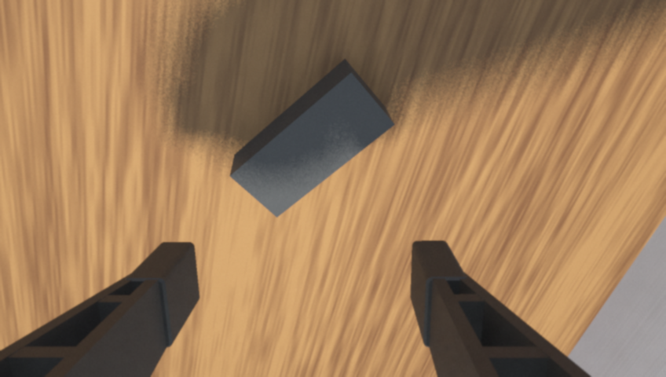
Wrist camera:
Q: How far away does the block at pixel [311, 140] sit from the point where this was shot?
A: 23.7 centimetres
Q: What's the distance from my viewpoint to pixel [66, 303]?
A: 30.9 centimetres
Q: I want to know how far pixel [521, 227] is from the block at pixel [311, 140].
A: 16.6 centimetres
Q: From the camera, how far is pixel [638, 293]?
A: 62.1 centimetres
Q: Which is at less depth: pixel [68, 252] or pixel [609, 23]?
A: pixel [609, 23]
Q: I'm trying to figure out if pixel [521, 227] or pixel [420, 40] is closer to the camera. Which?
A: pixel [420, 40]
